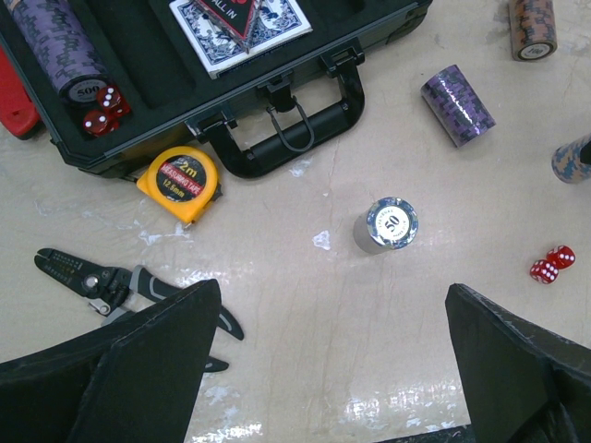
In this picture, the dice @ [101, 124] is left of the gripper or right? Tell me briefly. Going by the photo, left.
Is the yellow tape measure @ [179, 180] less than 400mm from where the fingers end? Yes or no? yes
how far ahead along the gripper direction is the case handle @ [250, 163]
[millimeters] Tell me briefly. 180mm from the fingertips.
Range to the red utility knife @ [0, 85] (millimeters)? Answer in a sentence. Its depth is about 316mm.
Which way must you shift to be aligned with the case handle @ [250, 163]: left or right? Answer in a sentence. It's left for the case handle @ [250, 163].
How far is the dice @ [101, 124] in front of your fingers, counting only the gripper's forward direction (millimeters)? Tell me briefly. Around 175mm forward.
